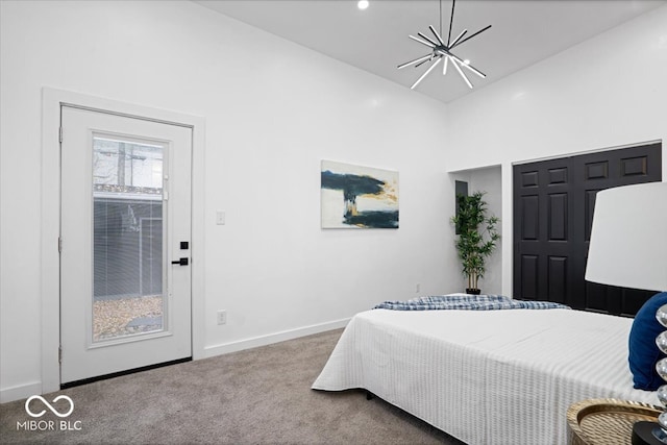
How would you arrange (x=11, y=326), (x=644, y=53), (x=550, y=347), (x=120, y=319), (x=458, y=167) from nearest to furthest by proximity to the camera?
(x=550, y=347) → (x=11, y=326) → (x=120, y=319) → (x=644, y=53) → (x=458, y=167)

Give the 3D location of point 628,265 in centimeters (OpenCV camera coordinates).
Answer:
(84, 12, 98)

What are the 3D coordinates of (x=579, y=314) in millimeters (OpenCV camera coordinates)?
(1677, 624, 2367)

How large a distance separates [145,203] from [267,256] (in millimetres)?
1185

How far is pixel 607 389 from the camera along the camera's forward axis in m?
1.25

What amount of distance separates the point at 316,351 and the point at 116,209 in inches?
80.5

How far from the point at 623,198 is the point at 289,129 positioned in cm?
305

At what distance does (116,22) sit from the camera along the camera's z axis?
264 centimetres

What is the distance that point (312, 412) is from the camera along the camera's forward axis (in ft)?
6.94

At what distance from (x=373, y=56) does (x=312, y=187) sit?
167cm

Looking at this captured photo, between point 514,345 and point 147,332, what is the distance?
2630mm

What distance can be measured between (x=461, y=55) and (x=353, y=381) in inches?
143

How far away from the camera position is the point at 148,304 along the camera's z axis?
2.80 m

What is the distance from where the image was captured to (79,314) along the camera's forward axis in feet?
8.22

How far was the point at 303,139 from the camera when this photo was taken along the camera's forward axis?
147 inches

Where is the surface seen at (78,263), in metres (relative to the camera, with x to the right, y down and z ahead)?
(-1.84, 0.29, 2.51)

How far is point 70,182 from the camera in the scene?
97.5 inches

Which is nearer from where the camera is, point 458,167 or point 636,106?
point 636,106

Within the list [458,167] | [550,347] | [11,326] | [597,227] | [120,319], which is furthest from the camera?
[458,167]

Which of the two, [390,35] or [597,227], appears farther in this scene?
[390,35]

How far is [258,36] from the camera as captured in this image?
134 inches

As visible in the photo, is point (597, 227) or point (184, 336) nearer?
point (597, 227)

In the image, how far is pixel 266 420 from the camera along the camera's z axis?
6.68 feet
